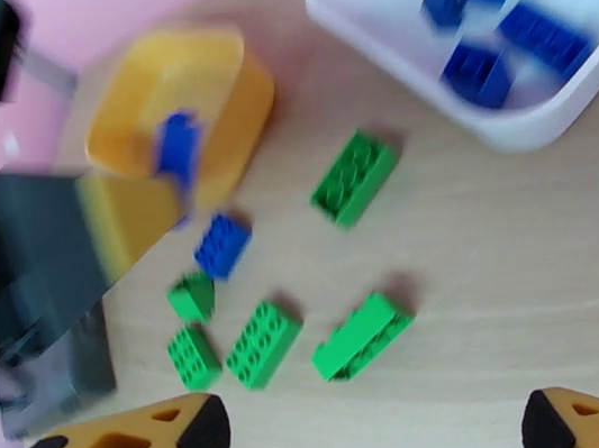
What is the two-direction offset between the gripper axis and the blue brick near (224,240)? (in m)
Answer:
0.119 m left, then 0.125 m down
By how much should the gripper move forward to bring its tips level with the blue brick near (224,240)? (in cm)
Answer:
25.3 cm
